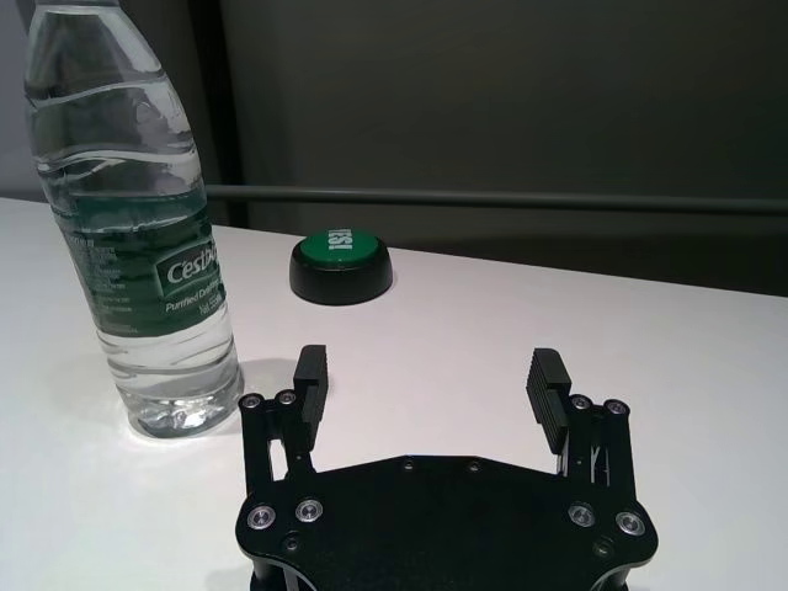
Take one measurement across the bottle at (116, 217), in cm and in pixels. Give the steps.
Actual size ≈ 6.1 cm
Edges: (61, 234), (205, 191)
Apparent size = √((205 - 61)² + (234 - 191)²) = 150 px
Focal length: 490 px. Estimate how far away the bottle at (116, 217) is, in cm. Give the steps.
Distance from the camera = focal length × actual size / apparent size = 490 × 6.1 / 150 = 19.9 cm
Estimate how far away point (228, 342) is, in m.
0.26
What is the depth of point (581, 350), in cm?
33.0
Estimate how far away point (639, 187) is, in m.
0.86
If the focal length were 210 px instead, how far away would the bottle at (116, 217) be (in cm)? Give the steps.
Distance from the camera = focal length × actual size / apparent size = 210 × 6.1 / 150 = 8.5 cm
